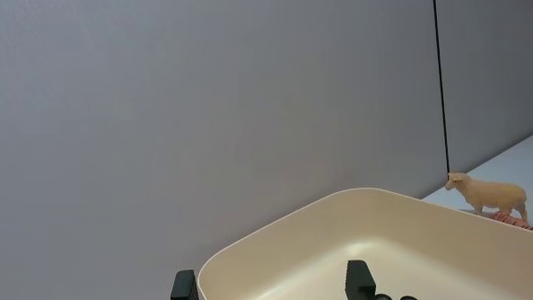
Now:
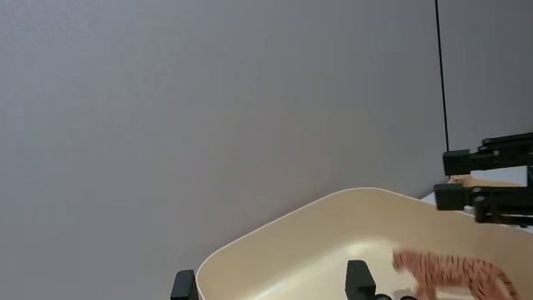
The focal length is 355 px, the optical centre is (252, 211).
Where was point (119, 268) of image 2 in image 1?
[121, 268]
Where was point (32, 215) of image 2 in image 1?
[35, 215]
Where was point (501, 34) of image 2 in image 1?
[499, 36]
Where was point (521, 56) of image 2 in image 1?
[520, 58]
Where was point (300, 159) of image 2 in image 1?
[301, 160]
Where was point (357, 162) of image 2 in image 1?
[357, 162]
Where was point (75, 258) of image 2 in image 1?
[78, 258]
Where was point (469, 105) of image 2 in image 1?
[468, 106]
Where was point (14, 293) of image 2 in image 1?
[17, 293]
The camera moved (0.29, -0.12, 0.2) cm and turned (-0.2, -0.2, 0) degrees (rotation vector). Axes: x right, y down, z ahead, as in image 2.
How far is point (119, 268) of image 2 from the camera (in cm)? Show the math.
Match in image 1: (121, 268)
Lens distortion: small
Corrected for the turn = (121, 268) rotated by (0.2, 0.2, 0) degrees = (122, 267)
Disparity in x = 122 - 119 = 3 px, too small to triangulate
Depth ≈ 35.9 cm
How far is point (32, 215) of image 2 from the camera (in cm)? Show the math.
Match in image 1: (35, 215)
Lens distortion: small
Corrected for the turn = (35, 215) rotated by (0.2, 0.2, 0) degrees = (37, 214)
Disparity in x = 37 - 32 = 5 px, too small to triangulate
Depth ≈ 30.8 cm
